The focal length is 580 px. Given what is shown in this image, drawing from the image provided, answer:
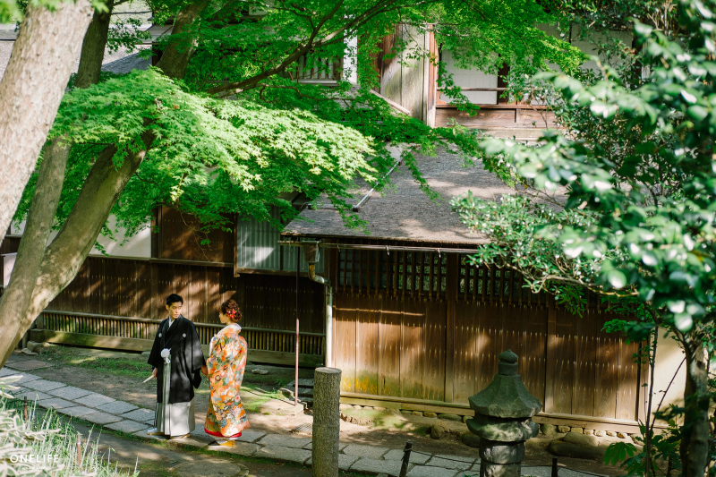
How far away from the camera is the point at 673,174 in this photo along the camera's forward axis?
4.38 meters

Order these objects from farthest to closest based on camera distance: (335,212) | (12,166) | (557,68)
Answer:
(557,68) → (335,212) → (12,166)

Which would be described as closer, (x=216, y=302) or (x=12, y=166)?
(x=12, y=166)

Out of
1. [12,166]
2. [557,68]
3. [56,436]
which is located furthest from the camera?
[557,68]

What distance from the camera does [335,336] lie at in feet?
32.8

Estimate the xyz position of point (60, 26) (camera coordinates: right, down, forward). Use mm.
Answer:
(-2130, -1519, 4172)

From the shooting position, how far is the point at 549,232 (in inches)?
108

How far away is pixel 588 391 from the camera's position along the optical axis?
897cm

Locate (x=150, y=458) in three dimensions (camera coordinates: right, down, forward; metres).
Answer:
(-2.60, 2.77, 7.32)

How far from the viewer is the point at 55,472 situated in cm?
513

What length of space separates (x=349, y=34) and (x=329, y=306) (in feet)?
14.5

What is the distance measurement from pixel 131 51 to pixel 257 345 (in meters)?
6.34

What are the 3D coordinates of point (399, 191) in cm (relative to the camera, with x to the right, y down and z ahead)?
(74, -83, 1041)

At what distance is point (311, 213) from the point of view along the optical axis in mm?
10102

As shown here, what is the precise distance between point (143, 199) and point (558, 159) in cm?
807

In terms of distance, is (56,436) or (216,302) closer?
(56,436)

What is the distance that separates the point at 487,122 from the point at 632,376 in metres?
6.18

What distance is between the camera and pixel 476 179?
10.4m

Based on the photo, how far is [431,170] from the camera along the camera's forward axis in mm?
11016

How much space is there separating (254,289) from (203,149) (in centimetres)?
705

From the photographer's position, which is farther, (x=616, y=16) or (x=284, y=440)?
(x=284, y=440)

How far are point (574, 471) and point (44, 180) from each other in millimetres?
7342

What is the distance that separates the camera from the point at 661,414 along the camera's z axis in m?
3.00
